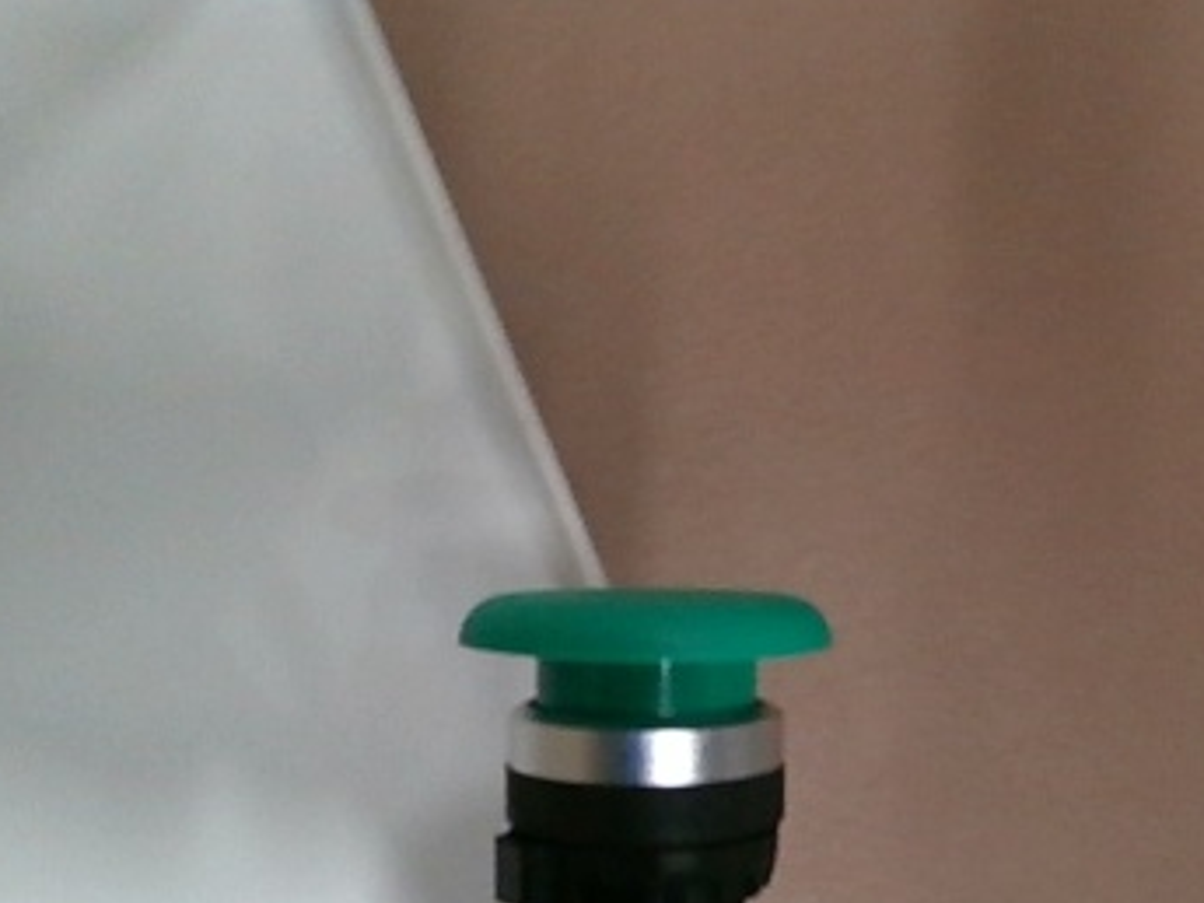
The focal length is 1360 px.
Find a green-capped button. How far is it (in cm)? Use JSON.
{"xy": [624, 656], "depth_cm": 13.6}
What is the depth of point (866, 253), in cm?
28.5
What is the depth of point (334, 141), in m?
0.245
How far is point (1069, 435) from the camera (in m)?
0.296
